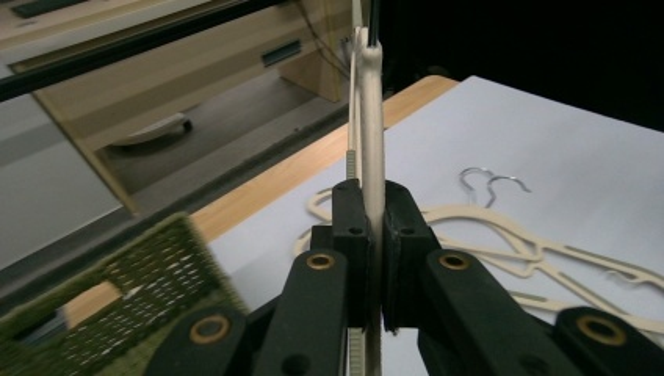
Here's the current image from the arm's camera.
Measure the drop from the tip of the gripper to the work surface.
~267 mm.
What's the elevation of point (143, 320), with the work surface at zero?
~19 mm.
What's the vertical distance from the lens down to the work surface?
~352 mm.
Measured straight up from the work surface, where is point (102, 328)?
~47 mm.
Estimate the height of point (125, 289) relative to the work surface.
~76 mm.
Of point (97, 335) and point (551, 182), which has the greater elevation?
Point (97, 335).
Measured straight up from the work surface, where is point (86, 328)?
~60 mm.
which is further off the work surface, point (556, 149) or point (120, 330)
Point (120, 330).
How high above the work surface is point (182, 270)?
~51 mm.
